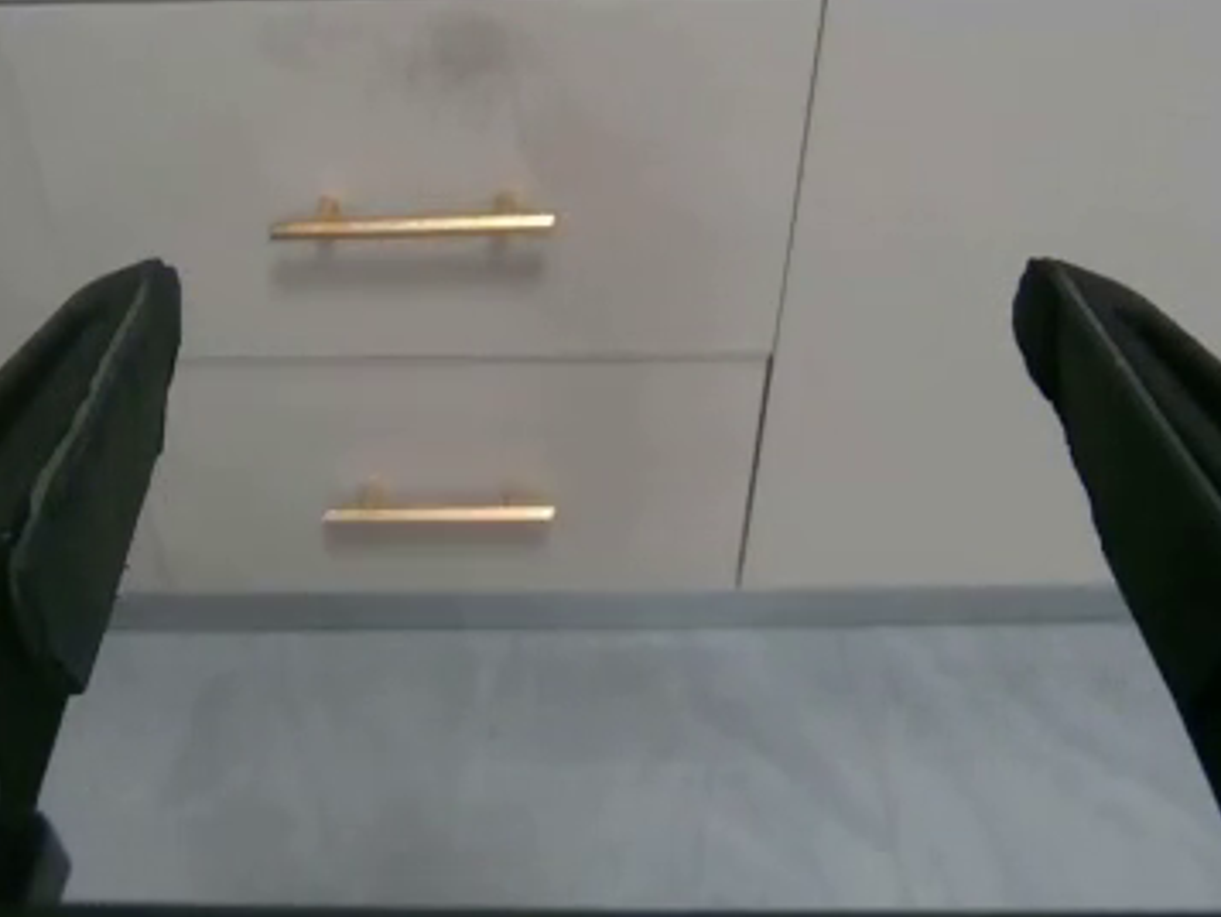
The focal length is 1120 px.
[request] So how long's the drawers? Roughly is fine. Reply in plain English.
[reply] A ruler laid along the drawers would read about 412 mm.
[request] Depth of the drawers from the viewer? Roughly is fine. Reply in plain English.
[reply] The distance from the camera to the drawers is 602 mm.
